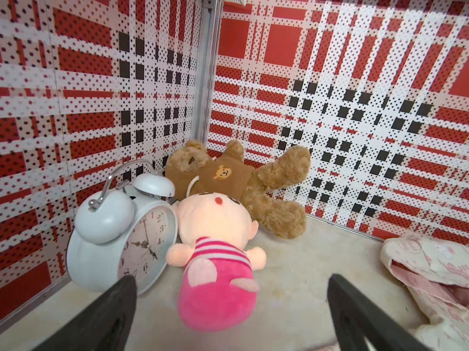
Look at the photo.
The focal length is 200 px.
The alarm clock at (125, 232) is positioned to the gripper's left.
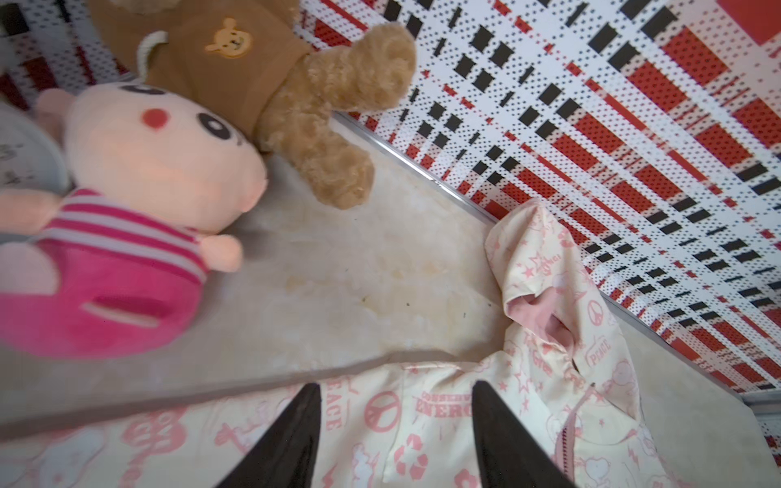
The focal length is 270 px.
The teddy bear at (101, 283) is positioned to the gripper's left.
